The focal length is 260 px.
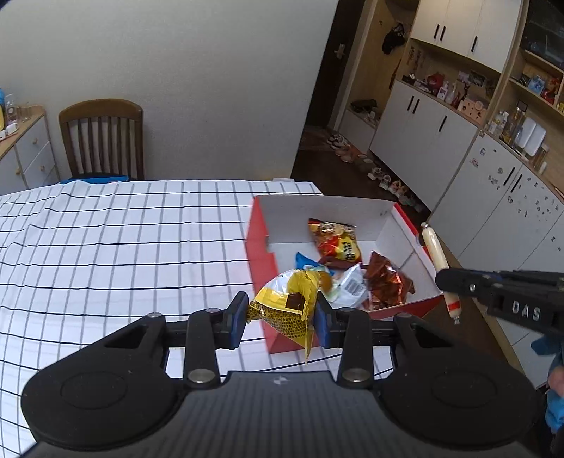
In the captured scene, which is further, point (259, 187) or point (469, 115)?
point (469, 115)

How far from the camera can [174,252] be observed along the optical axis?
1.390ft

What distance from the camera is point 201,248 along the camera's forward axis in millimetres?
443

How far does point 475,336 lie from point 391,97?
212.8cm

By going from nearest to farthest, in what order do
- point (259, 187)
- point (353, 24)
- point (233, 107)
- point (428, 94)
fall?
1. point (259, 187)
2. point (233, 107)
3. point (428, 94)
4. point (353, 24)

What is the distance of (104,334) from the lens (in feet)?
0.955

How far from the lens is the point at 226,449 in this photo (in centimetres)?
3.6

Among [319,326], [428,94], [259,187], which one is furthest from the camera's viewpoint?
[428,94]

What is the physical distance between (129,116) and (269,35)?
0.674 m

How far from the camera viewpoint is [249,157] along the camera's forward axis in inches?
52.36

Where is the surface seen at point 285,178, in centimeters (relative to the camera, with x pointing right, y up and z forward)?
(3.4, 32.8, 149.8)

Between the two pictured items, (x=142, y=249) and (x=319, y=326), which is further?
(x=142, y=249)

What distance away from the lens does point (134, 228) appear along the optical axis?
439 millimetres

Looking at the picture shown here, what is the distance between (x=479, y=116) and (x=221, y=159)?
1.905 m

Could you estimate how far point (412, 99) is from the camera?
6.121ft

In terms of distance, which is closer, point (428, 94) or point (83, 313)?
point (83, 313)

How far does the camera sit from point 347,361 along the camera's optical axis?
67mm

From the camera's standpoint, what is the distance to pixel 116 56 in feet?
2.427

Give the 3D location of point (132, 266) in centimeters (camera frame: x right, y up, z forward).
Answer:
(-24.0, -5.2, 38.3)

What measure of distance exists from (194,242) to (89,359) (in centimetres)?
40.8

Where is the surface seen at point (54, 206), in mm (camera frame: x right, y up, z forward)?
(-485, 62, 410)

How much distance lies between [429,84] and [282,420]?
2738mm

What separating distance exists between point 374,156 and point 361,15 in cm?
171.9
